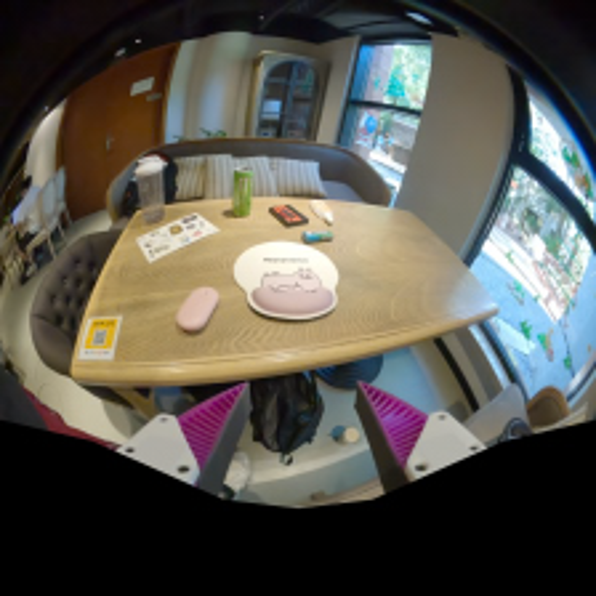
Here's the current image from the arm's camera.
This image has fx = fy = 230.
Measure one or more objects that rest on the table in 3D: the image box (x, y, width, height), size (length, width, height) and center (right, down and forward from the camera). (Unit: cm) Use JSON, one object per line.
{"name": "mouse pad", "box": [234, 242, 104, 77], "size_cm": [23.0, 21.7, 1.9], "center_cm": [-2.5, -5.3, 49.0]}

